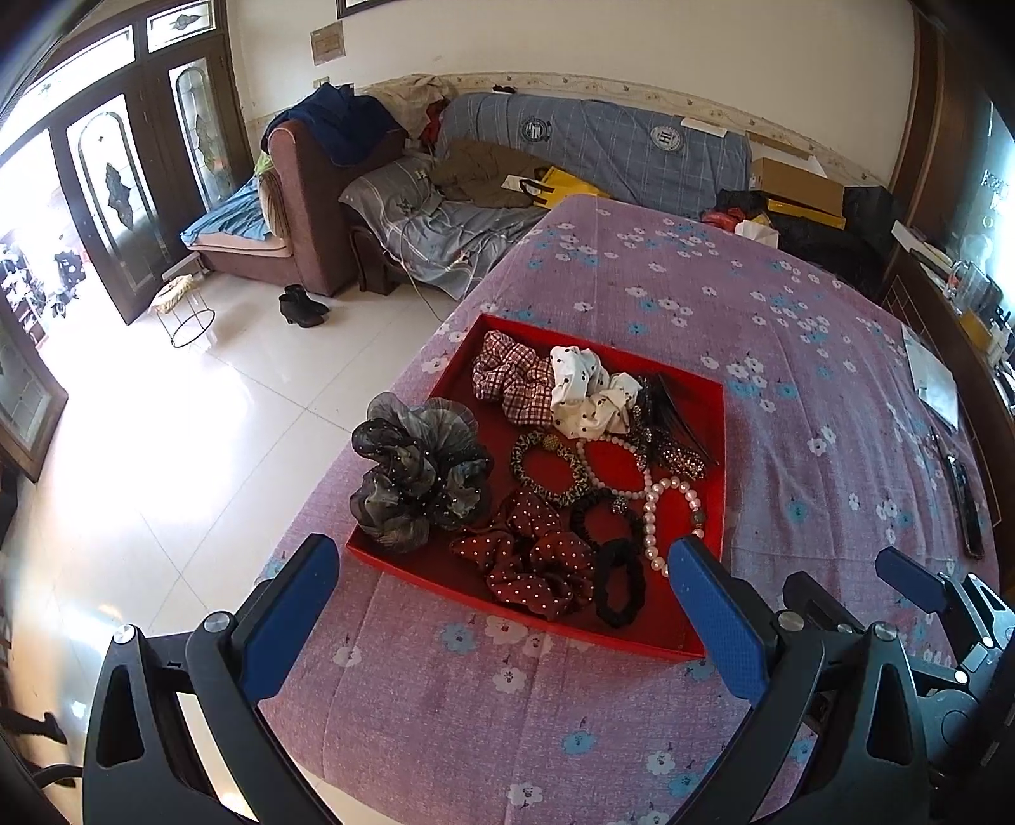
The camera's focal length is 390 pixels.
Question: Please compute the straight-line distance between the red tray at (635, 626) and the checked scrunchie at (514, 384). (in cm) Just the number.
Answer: 20

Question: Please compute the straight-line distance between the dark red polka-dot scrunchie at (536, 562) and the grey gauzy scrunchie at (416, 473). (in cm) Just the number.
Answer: 9

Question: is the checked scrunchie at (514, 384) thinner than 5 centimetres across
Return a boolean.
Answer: False

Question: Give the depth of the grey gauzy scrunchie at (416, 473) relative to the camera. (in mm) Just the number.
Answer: 223

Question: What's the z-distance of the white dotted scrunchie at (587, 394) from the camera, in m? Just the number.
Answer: 0.32

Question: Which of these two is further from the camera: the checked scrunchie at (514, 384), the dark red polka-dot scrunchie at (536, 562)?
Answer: checked scrunchie

